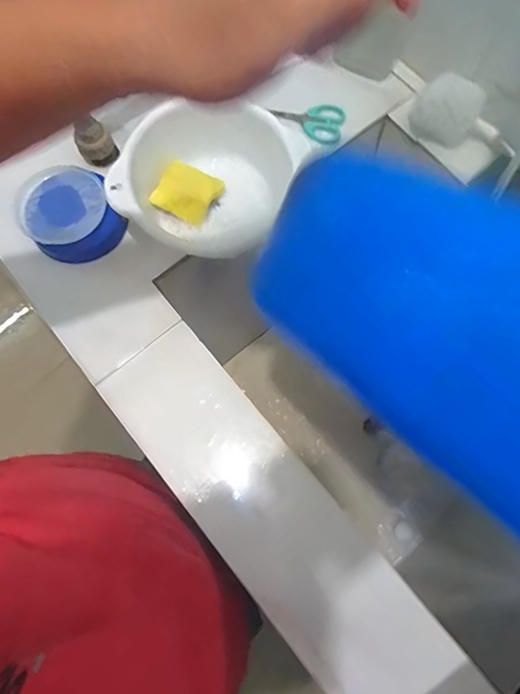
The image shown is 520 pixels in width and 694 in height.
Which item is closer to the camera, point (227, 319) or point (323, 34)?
point (323, 34)

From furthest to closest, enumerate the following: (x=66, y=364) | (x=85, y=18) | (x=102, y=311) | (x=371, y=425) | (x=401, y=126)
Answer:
(x=66, y=364) > (x=371, y=425) > (x=401, y=126) > (x=102, y=311) > (x=85, y=18)

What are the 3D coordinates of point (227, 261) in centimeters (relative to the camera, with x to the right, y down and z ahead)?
(-4.5, -11.9, 60.8)

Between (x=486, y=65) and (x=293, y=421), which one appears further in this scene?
(x=293, y=421)

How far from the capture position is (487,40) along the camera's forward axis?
57.5 centimetres

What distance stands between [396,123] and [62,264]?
19.69 inches

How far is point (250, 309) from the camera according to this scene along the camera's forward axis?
65.8cm

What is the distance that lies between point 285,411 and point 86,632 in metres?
0.687

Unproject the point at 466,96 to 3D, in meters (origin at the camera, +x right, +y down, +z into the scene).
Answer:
(0.263, -0.320, 0.559)

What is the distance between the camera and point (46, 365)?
141.4 centimetres

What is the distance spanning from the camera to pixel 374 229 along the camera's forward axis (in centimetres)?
37.9

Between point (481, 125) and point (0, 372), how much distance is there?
1477mm

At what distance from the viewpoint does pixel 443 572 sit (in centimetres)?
67.4

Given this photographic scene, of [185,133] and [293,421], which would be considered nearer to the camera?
[185,133]

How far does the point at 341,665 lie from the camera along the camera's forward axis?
0.457 meters

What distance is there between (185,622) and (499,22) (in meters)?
0.748

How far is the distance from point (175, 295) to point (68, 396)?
3.157 ft

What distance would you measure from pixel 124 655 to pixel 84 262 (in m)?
0.435

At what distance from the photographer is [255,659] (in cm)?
116.2

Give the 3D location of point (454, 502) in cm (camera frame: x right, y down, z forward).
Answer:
(36.1, 28.7, 81.3)

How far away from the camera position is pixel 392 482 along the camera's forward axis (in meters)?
0.857

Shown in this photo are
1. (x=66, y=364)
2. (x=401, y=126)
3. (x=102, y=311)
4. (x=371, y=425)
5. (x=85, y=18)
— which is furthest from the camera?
(x=66, y=364)

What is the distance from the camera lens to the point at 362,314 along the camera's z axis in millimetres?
414
